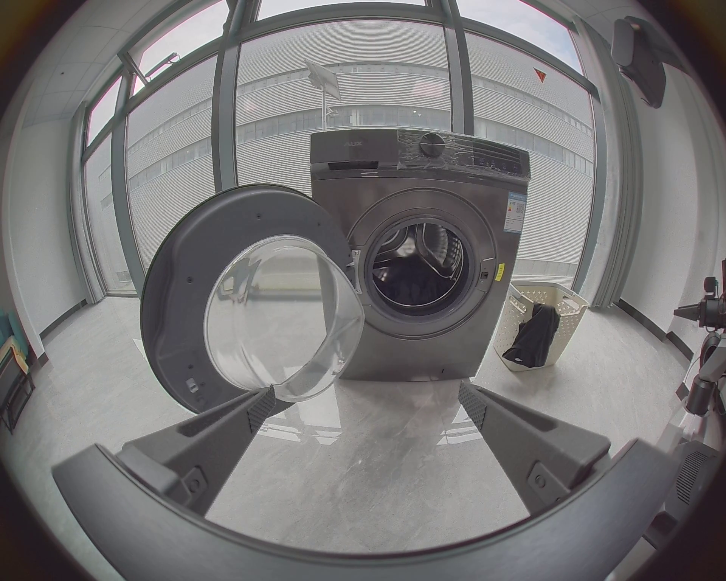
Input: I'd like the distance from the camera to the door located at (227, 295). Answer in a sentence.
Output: The camera is 24.1 centimeters from the door located at (227, 295).
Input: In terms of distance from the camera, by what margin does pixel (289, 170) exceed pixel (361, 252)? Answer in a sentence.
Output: Pixel (289, 170) is 55.7 centimeters farther back.
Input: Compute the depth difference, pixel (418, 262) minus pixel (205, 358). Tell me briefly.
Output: Estimated 56.1 centimeters.
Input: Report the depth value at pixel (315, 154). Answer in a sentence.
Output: It's about 40.6 centimeters away.
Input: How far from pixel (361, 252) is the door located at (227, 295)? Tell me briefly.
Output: About 35.6 centimeters, straight-line.
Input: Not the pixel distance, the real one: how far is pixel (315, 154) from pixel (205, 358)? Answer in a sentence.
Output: I'd say 47.2 centimeters.
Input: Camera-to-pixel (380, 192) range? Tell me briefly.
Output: About 44.7 centimeters from the camera.
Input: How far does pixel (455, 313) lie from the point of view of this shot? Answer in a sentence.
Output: I'd say 58.6 centimeters.
